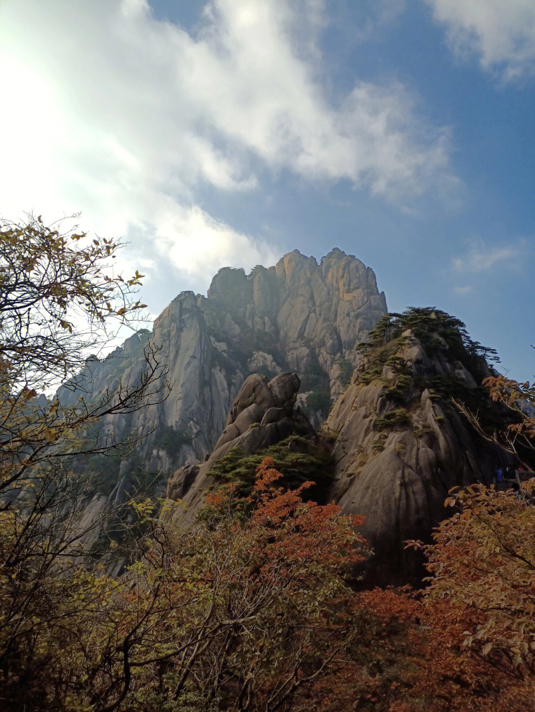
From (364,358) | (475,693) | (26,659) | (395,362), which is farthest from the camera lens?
(364,358)

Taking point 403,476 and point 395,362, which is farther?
point 395,362

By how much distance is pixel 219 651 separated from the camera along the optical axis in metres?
6.04

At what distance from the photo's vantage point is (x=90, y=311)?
4.51 m

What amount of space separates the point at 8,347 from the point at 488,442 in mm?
27608

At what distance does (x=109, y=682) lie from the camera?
4.73 meters

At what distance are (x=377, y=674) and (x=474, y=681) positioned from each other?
10.5 feet

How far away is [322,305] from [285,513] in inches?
2583

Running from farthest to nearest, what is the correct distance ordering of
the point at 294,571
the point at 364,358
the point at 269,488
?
the point at 364,358 > the point at 269,488 > the point at 294,571

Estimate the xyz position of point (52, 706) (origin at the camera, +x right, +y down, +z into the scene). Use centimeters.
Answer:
(-194, 316, 331)

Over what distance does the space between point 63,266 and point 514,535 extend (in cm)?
682

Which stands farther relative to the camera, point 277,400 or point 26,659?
point 277,400

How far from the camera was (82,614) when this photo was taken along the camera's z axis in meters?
4.39

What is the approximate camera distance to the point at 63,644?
4066mm

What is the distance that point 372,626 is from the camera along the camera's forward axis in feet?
28.6

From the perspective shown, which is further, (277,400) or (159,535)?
(277,400)

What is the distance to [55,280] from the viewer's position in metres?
4.30

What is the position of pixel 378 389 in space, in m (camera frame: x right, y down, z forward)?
(7.62, 2.32, 25.27)

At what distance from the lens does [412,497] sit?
749 inches

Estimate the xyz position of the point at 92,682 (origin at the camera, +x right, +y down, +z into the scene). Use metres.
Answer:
(-1.66, 3.10, 3.48)

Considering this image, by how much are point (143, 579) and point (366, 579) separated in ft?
44.9

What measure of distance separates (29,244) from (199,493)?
2024 centimetres

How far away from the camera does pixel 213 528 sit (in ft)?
45.5
